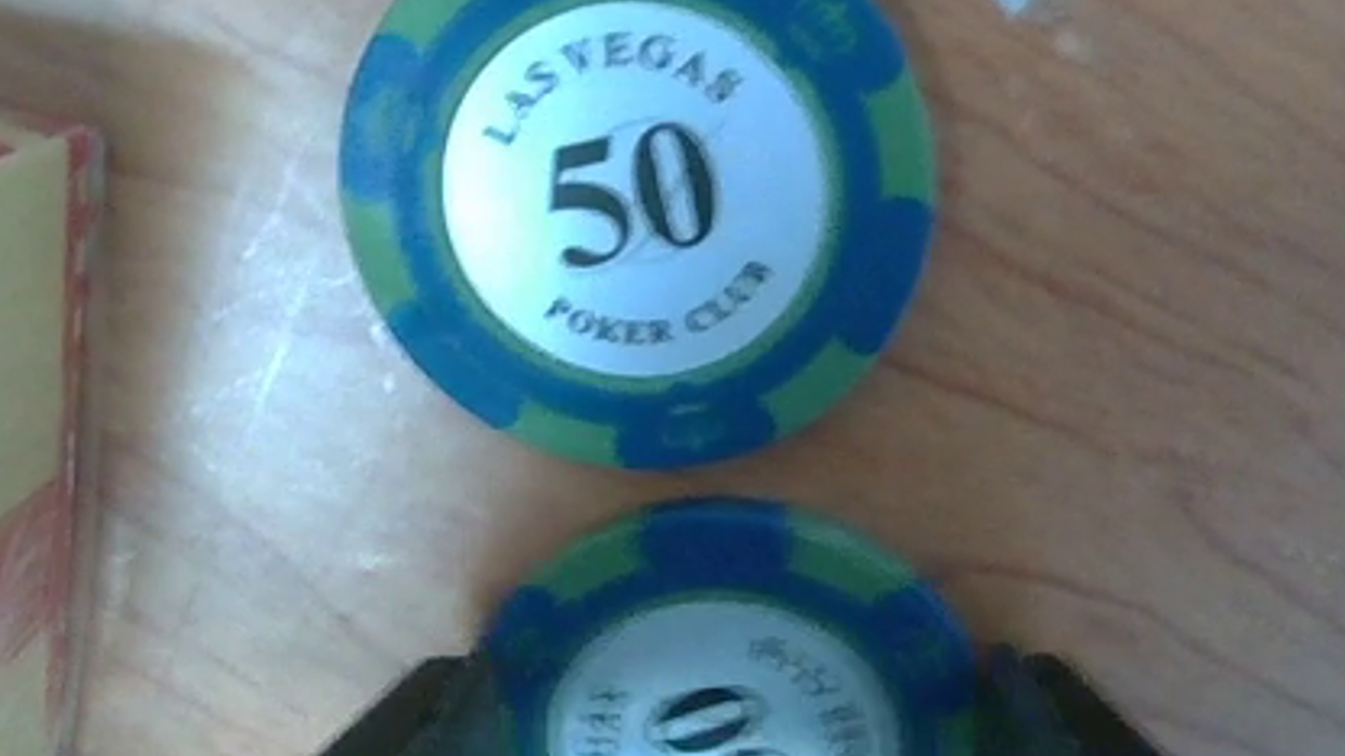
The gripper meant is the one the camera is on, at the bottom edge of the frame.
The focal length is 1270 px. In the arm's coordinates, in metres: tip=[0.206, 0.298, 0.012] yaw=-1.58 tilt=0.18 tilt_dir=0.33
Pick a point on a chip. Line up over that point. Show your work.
Chip: at (732, 725)
Spot straight below the gripper: (740, 721)
Gap right in the image ≈ 0.000 m
Gap up in the image ≈ -0.001 m
Image right, in the arm's axes = (cos(yaw), sin(yaw)) = (cos(-1.58), sin(-1.58)) = (-0.009, -1.000)
Image up, in the arm's axes = (-sin(yaw), cos(yaw)) = (1.000, -0.009)
Move = gap right × image right + gap up × image up = 0.000 × (-0.009, -1.000) + (-0.001) × (1.000, -0.009) = (-0.001, 0.000) m
New position = tip + move = (0.206, 0.298) + (-0.001, 0.000) = (0.205, 0.298) m
Length of the move = √((-0.001)² + 0.000²) = 0.001 m
Lined up to begin with (within 0.02 m)? 0.001 < 0.02, so yes
